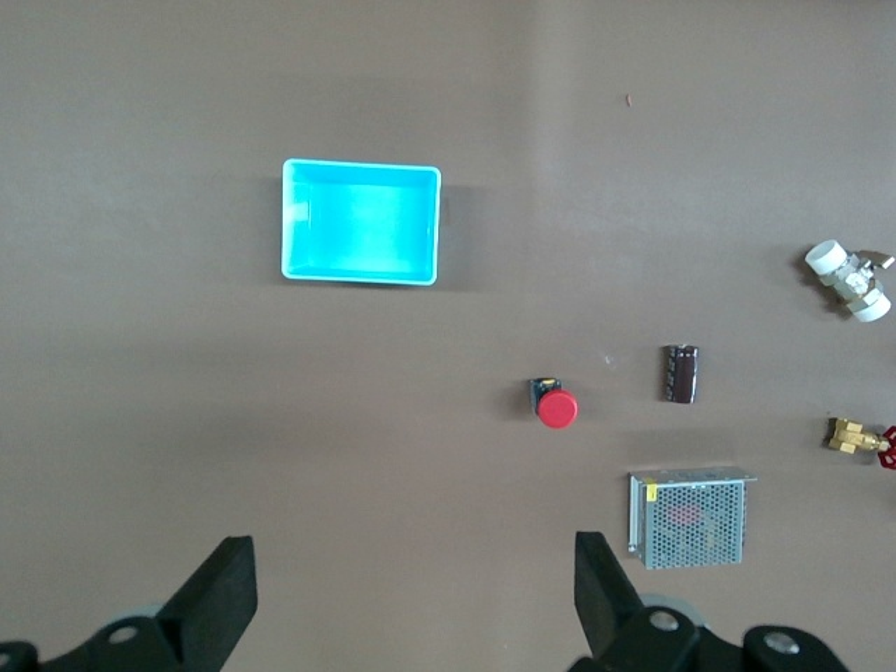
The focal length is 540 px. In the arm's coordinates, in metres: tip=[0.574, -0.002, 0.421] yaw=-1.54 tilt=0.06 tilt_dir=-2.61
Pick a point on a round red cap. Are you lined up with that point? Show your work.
Round red cap: at (557, 406)
Going straight down, the gripper lands at: (431, 343)
Offset right in the image ≈ 0.123 m
Offset up in the image ≈ -0.055 m
Image right, in the arm's axes = (cos(yaw), sin(yaw)) = (cos(-1.54), sin(-1.54)) = (0.031, -1.000)
Image up, in the arm's axes = (-sin(yaw), cos(yaw)) = (1.000, 0.031)
Move = offset right × image right + offset up × image up = 0.123 × (0.031, -1.000) + (-0.055) × (1.000, 0.031) = (-0.051, -0.125) m
Goal = tip + move = (0.574, -0.002) + (-0.051, -0.125) = (0.523, -0.127) m
Distance to move = √((-0.051)² + (-0.125)²) = 0.135 m
Lined up (within 0.02 m)? 0.135 ≥ 0.02, so no
